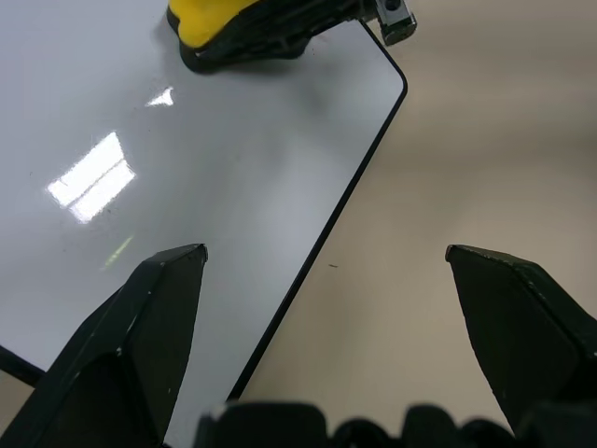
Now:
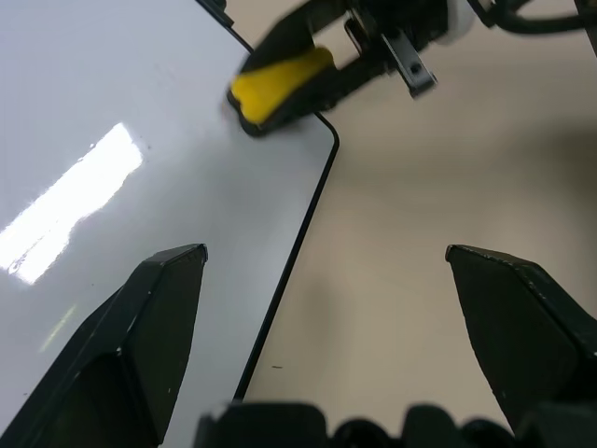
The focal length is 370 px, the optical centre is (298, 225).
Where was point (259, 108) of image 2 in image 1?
moved
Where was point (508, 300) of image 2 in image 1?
on the gripper
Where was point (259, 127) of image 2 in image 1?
moved
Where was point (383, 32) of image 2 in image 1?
out of view
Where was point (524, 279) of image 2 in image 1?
on the gripper
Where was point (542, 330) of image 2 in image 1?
on the gripper
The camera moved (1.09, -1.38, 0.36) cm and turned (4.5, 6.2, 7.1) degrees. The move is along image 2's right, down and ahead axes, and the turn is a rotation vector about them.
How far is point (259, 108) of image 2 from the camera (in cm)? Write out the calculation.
Match in image 1: it moved, so can't triangulate
Depth: about 19.7 cm
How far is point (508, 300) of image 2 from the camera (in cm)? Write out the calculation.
Match in image 1: it moves with the camera, so can't triangulate
Depth: about 7.5 cm
